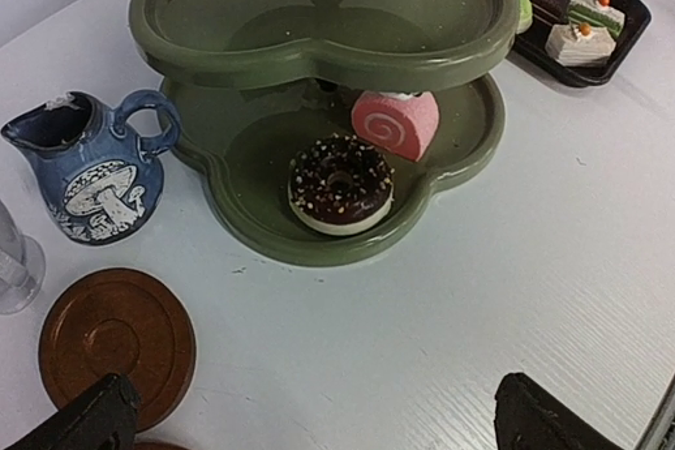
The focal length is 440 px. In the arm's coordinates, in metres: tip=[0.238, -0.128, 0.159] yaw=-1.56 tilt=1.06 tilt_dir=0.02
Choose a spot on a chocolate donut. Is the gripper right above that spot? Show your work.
Chocolate donut: at (340, 188)
Where the gripper would land: (323, 430)
Gap right in the image ~ 0.012 m
Gap up in the image ~ 0.142 m
Image right, in the arm's axes = (cos(yaw), sin(yaw)) = (cos(-1.56), sin(-1.56)) = (0.011, -1.000)
Image up, in the arm's axes = (-sin(yaw), cos(yaw)) = (1.000, 0.011)
Move = gap right * image right + gap up * image up = 0.012 * (0.011, -1.000) + 0.142 * (1.000, 0.011) = (0.142, -0.010) m
New position = tip + move = (0.238, -0.128) + (0.142, -0.010) = (0.380, -0.138) m
Length of the move = sqrt(0.142**2 + (-0.010)**2) = 0.142 m
Lined up (within 0.02 m)? 0.142 >= 0.02, so no
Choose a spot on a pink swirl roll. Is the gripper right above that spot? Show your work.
Pink swirl roll: at (402, 127)
Where the gripper would land: (323, 430)
Gap right in the image ~ 0.056 m
Gap up in the image ~ 0.190 m
Image right, in the arm's axes = (cos(yaw), sin(yaw)) = (cos(-1.56), sin(-1.56)) = (0.011, -1.000)
Image up, in the arm's axes = (-sin(yaw), cos(yaw)) = (1.000, 0.011)
Move = gap right * image right + gap up * image up = 0.056 * (0.011, -1.000) + 0.190 * (1.000, 0.011) = (0.191, -0.054) m
New position = tip + move = (0.238, -0.128) + (0.191, -0.054) = (0.429, -0.182) m
Length of the move = sqrt(0.191**2 + (-0.054)**2) = 0.198 m
Lined up (within 0.02 m)? 0.198 >= 0.02, so no
